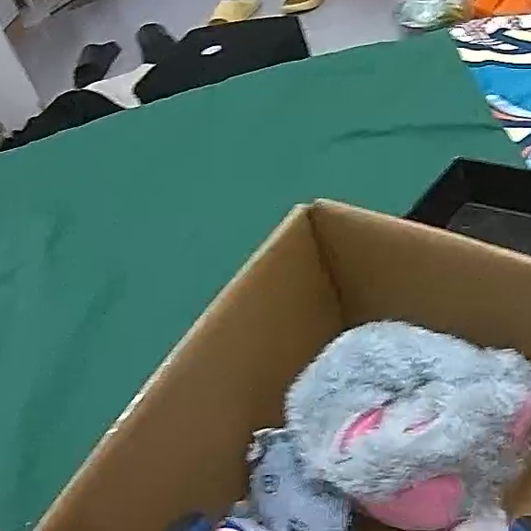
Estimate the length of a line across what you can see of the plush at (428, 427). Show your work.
Physical span ≈ 9.1 cm
Endpoints: (303, 372), (520, 468)
Apparent span = sqrt((520 - 303)^2 + (468 - 372)^2) = 237 px
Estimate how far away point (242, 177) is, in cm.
51.5
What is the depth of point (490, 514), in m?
0.243
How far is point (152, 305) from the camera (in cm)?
44.6
